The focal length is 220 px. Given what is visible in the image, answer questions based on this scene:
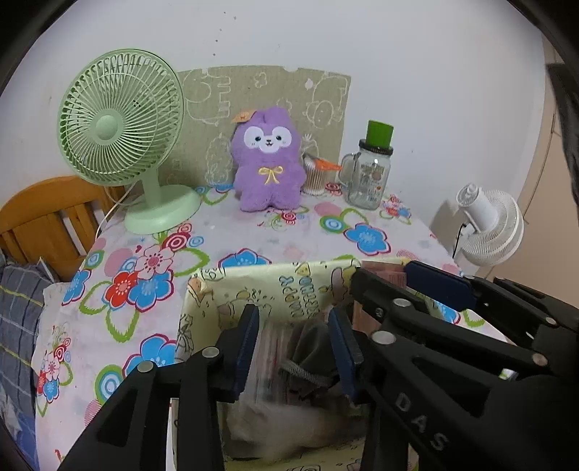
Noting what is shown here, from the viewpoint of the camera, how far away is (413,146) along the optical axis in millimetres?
514

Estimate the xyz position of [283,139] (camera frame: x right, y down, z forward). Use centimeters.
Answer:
(-1.5, -21.6, 38.5)

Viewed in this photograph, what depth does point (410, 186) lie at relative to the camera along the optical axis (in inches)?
23.79

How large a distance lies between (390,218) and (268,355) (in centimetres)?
38.5

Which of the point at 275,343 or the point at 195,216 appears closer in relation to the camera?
the point at 275,343

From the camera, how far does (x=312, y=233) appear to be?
37.7cm

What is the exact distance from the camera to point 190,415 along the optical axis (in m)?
0.045

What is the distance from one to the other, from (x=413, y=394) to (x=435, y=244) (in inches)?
17.36

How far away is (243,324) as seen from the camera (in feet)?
0.315

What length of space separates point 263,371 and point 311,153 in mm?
481

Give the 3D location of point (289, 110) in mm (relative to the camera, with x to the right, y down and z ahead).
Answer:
(-4, -316, 421)

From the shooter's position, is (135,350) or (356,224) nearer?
(135,350)

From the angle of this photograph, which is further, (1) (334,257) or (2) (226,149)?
(2) (226,149)

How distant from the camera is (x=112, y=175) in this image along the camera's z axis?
0.775 feet

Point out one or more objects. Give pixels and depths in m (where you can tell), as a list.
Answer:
- yellow fabric bin (253, 286): 0.177 m
- blurred white packet (286, 420)
- dark cloth (308, 351): 0.145 m

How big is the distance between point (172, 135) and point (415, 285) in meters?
0.341

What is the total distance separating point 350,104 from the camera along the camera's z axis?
16.71 inches

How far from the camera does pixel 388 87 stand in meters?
0.397
